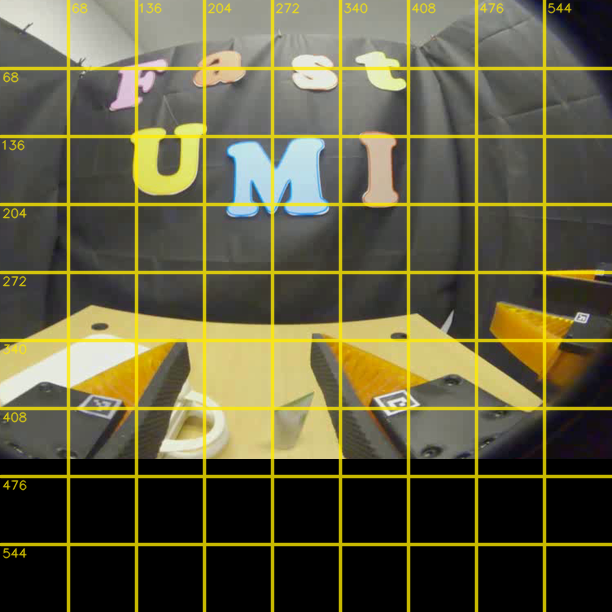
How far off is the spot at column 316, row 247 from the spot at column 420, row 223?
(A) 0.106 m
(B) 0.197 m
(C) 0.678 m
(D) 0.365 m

D

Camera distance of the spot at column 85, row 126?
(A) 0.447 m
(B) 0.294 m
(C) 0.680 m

C

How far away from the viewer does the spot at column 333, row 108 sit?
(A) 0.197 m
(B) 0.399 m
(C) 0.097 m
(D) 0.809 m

D

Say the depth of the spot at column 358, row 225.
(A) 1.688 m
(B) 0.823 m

B

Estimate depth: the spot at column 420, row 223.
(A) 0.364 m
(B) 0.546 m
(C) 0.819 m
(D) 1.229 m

C

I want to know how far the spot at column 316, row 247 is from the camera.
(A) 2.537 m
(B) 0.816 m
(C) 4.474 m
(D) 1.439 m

B

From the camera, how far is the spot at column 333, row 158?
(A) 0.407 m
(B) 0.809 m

B

